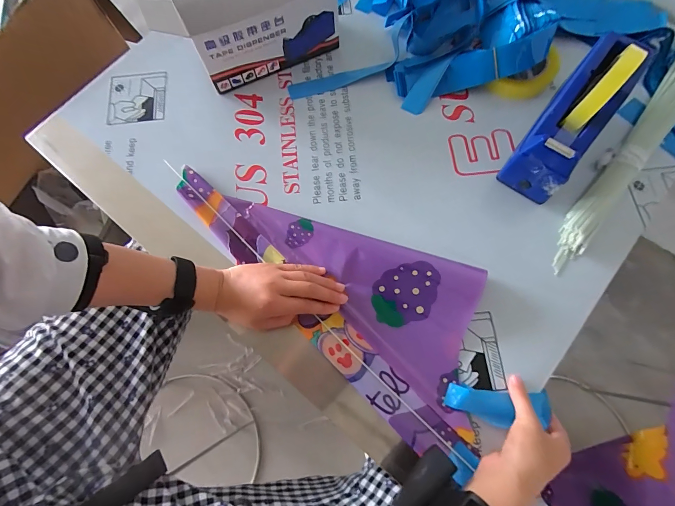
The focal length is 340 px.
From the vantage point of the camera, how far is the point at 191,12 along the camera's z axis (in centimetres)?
47.6

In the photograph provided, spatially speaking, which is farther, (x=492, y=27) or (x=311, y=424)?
(x=311, y=424)

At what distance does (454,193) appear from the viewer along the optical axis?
480mm

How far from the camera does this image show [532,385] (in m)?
0.400

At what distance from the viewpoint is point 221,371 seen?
2.829 feet

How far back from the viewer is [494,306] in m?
0.430

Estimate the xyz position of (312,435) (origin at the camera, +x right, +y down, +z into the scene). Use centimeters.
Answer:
(-6.0, 43.5, 81.1)

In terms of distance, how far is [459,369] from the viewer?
0.407 meters

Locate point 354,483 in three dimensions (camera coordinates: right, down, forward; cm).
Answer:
(2.2, 29.4, 43.2)

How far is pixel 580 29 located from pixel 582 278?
0.391 metres

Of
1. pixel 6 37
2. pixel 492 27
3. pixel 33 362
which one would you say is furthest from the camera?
pixel 6 37

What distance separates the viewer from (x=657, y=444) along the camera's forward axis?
0.406m

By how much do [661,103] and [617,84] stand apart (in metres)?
0.183

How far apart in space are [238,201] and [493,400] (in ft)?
1.343

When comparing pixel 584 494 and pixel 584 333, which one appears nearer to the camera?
pixel 584 494

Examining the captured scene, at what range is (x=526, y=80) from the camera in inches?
19.98

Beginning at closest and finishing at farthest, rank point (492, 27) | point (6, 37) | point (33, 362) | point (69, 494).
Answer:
point (69, 494) < point (33, 362) < point (492, 27) < point (6, 37)

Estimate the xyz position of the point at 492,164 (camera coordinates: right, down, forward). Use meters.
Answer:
(0.222, -0.127, 0.487)

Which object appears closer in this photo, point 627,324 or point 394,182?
point 394,182

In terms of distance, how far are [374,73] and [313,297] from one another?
1.202 feet

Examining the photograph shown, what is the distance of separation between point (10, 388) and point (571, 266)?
671mm

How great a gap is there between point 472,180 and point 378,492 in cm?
42.0

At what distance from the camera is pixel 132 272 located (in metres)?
0.329
